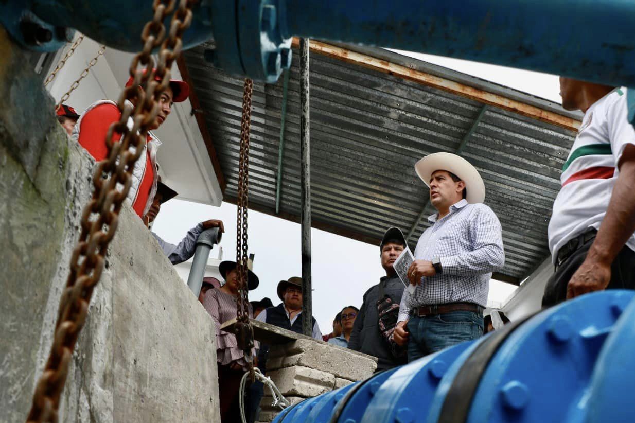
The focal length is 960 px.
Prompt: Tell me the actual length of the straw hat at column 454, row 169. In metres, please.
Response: 0.36 m

